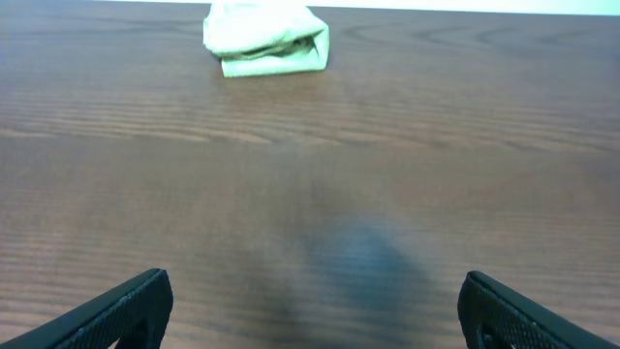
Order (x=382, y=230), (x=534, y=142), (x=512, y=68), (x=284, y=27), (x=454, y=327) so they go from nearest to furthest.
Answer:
(x=454, y=327) < (x=382, y=230) < (x=534, y=142) < (x=284, y=27) < (x=512, y=68)

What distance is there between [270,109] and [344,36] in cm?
20.3

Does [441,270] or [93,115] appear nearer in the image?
[441,270]

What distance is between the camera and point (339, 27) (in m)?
0.489

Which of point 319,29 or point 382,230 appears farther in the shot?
point 319,29

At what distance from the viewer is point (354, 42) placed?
18.05 inches

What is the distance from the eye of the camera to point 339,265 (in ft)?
0.755

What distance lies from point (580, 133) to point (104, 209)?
474 millimetres

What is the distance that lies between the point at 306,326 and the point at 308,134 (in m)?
0.185

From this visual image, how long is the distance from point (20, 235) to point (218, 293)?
0.166 m

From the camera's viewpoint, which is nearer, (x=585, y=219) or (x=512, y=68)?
(x=585, y=219)

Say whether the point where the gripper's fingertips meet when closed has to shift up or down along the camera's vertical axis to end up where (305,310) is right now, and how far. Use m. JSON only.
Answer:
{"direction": "down", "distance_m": 0.056}

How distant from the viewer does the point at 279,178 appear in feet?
0.929

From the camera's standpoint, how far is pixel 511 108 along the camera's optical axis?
36.3cm

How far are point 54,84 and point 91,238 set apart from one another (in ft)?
0.815

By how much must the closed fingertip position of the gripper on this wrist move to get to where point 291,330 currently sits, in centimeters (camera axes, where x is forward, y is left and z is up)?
(10.5, 1.2, -6.5)

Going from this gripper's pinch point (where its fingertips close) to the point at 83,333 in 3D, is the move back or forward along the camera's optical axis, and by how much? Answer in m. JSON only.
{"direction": "back", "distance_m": 0.034}

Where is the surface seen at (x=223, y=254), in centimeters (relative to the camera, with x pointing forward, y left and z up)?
(23.4, 6.6, -5.9)

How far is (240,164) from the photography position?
294mm

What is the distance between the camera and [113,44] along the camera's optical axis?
1.442ft

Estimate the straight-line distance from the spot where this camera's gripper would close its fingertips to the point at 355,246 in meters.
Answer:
0.151

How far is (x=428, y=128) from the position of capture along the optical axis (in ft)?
1.097

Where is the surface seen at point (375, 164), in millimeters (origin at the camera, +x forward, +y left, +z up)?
(298, -60, 10)

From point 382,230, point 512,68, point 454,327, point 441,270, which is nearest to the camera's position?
point 454,327

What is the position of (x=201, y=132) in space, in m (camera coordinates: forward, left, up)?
(0.322, 0.113, 0.044)

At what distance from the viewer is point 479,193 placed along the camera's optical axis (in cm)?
27.8

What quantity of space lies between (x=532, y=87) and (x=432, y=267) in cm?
30.5
